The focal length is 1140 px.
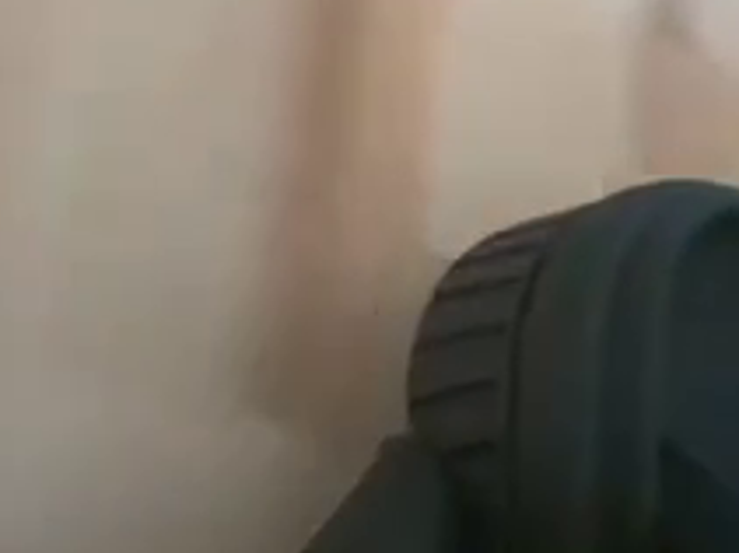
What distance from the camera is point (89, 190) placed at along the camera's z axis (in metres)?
0.121

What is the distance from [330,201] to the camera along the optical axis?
0.455 ft

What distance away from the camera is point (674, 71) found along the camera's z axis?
18.4cm

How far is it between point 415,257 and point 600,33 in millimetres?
56

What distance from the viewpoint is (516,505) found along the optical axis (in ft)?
0.295

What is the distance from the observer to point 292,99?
0.456 feet

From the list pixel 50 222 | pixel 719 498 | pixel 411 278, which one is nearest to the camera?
pixel 719 498

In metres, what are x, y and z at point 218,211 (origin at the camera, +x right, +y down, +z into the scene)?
(-0.017, -0.007, 0.130)

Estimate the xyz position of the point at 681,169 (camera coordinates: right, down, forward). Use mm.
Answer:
(50, -17, 179)

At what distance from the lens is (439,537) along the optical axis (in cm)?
8.3

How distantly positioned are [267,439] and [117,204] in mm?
30

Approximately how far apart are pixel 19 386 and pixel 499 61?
0.272ft

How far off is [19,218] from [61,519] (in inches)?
1.19

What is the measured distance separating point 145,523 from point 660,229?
5.9cm

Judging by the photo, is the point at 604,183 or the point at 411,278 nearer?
the point at 411,278

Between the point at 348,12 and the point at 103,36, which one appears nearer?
the point at 103,36

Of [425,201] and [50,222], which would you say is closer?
[50,222]

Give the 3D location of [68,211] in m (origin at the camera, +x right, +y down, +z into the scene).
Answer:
(-0.031, -0.007, 0.119)

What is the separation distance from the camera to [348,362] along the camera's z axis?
135 mm

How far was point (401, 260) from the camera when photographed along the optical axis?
0.143m

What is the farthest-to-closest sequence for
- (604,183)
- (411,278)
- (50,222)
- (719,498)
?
(604,183) → (411,278) → (50,222) → (719,498)

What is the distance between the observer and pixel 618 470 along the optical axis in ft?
0.293

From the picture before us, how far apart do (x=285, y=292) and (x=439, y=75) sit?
0.041 m
